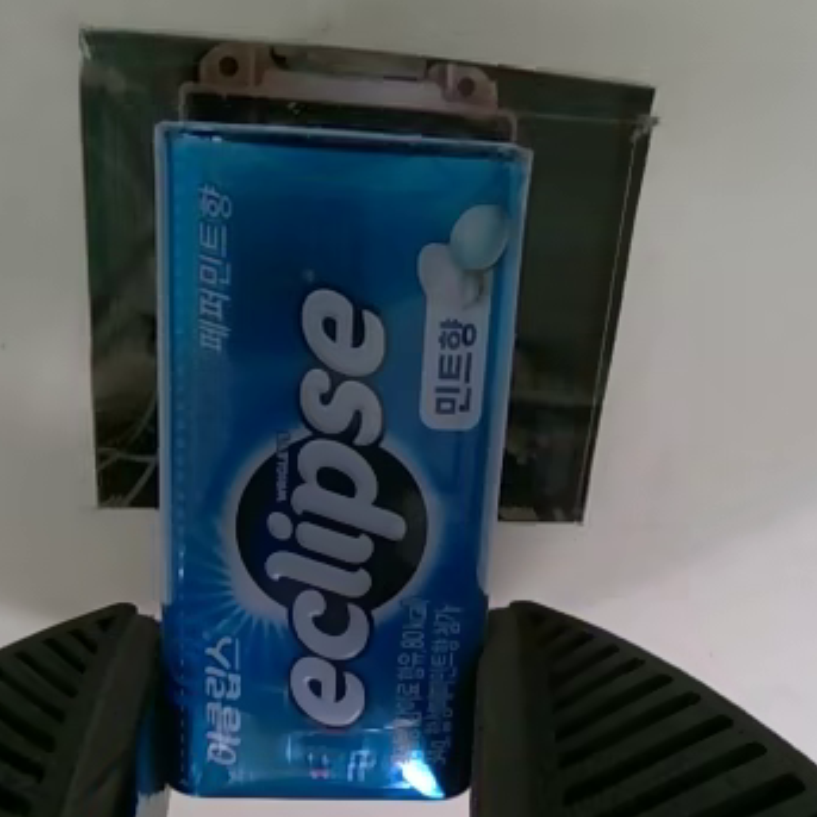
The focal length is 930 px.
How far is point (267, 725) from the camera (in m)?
0.111
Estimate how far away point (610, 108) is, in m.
0.116
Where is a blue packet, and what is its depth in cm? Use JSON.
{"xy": [339, 265], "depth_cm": 9.5}
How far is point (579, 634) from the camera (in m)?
0.114
